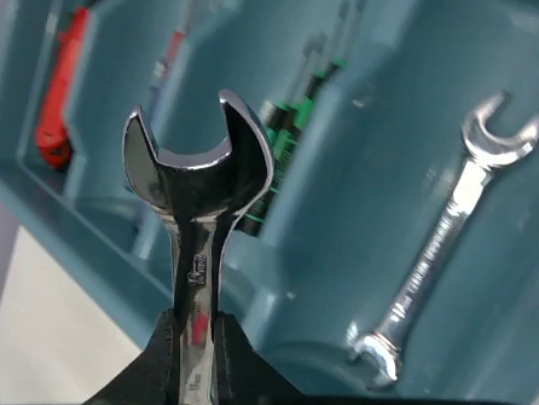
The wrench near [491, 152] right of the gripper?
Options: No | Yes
Yes
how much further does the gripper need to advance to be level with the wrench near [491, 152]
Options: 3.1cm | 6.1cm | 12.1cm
12.1cm
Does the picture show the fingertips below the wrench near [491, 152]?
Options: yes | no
yes
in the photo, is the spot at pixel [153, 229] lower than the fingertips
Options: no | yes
no
